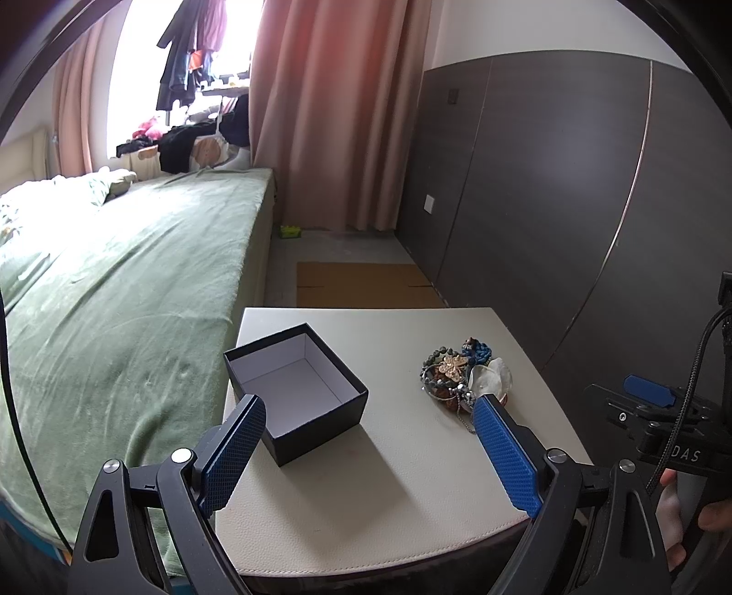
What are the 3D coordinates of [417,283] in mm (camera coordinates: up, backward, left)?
(176, -1415, -248)

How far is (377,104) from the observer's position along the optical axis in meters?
1.234

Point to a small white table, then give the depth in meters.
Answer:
(403, 462), 0.257 meters

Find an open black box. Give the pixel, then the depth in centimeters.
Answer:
(295, 387), 31.0 centimeters

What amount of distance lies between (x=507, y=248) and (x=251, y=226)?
2.676ft

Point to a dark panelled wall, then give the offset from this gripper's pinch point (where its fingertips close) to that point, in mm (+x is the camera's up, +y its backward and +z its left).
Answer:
(572, 192), offset (377, -435, -559)

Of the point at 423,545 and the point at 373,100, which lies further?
the point at 373,100

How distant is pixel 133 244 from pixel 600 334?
1226 millimetres

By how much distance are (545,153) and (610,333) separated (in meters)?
0.555

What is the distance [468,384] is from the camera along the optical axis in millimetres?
322

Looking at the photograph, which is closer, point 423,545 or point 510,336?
point 423,545

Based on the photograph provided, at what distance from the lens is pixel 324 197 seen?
154.3 centimetres

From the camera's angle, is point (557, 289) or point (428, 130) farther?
point (428, 130)

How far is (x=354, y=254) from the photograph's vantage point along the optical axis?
1578mm

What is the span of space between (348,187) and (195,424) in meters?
1.539

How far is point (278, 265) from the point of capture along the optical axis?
1378mm

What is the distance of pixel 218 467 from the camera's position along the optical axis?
0.066 meters

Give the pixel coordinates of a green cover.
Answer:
(115, 293)

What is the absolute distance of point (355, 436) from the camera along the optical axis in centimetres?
27.6

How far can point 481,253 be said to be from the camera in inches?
39.69

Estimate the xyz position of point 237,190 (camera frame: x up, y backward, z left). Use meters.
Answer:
(0.510, -0.956, 0.522)
